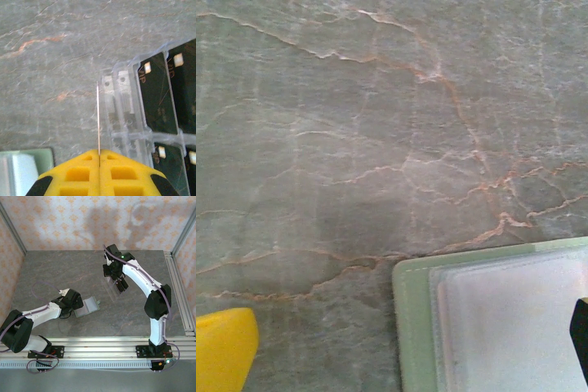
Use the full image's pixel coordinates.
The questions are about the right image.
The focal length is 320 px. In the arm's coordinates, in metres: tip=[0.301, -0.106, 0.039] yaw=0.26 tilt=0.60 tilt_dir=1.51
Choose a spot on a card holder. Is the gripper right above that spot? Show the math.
Card holder: at (519, 319)
Spot straight below the gripper: (398, 296)
Offset right in the image: about 0.048 m
Offset up in the image: about -0.011 m
Image right, in the arm's axes = (cos(yaw), sin(yaw)) = (cos(0.26), sin(0.26)) = (0.966, 0.257)
Image up, in the arm's axes = (-sin(yaw), cos(yaw)) = (-0.257, 0.966)
Move = offset right * image right + offset up * image up = 0.048 * (0.966, 0.257) + (-0.011) * (-0.257, 0.966) = (0.049, 0.002) m
Target = tip + move = (0.301, -0.106) + (0.049, 0.002) = (0.350, -0.104) m
Length of the move = sqrt(0.049^2 + 0.002^2) = 0.049 m
Lined up (within 0.02 m)? 0.049 >= 0.02, so no
